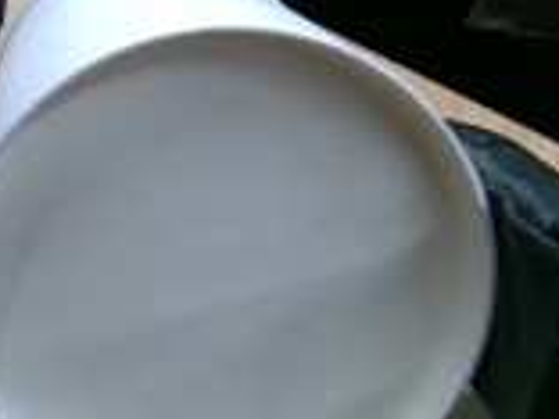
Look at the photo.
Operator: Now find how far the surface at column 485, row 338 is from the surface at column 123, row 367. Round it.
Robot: 4 cm.
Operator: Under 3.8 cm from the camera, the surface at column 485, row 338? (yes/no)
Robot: No.
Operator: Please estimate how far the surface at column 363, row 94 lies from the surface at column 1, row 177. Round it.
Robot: 4 cm.
